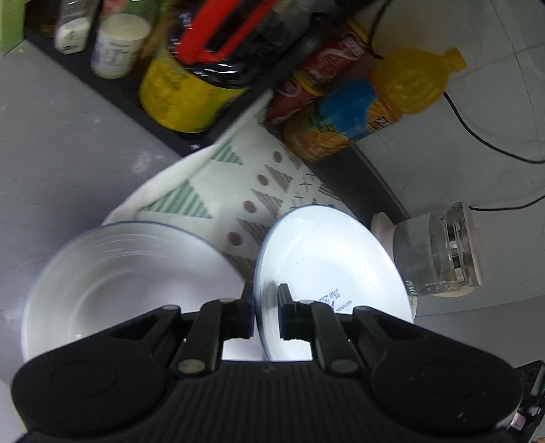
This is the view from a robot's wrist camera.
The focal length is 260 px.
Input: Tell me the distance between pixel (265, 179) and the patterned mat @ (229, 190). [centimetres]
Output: 6.1
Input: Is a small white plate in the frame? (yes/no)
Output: yes
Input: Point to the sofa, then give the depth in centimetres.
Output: no sofa visible
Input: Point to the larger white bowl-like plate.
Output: (123, 281)
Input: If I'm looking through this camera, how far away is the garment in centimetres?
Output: not in view
